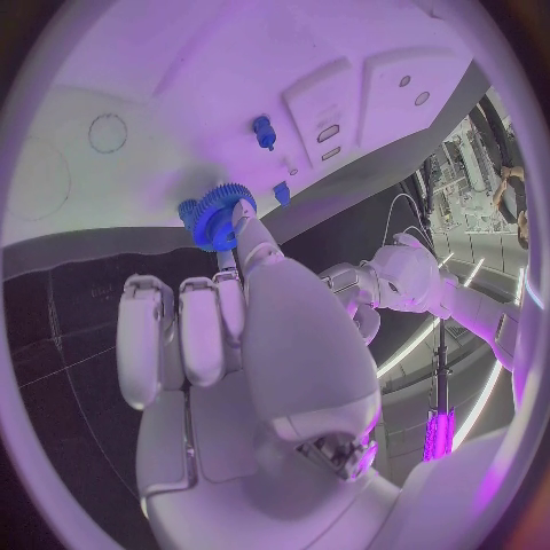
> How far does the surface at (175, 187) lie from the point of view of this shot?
about 11.4 cm
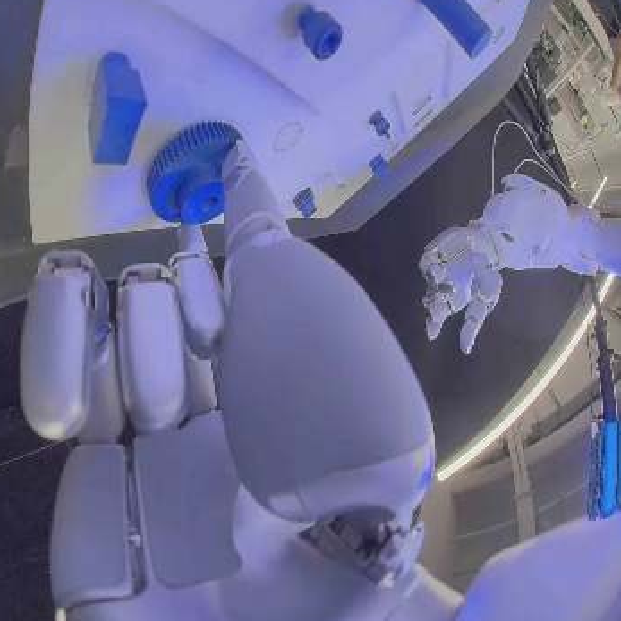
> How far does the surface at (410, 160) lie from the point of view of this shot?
about 41.6 cm
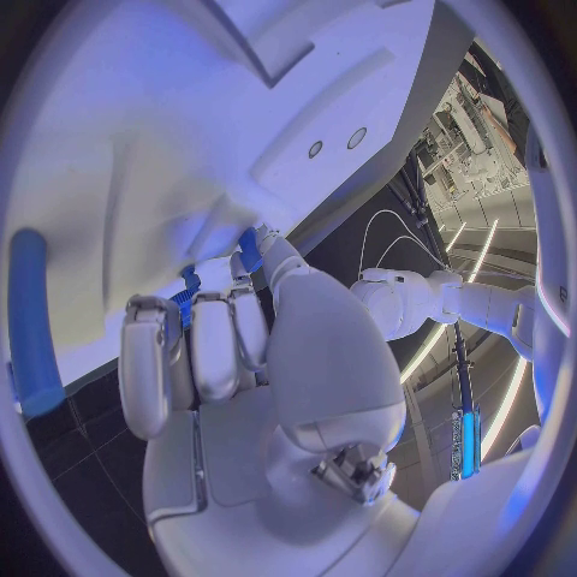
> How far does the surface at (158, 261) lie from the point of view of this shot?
about 9.0 cm
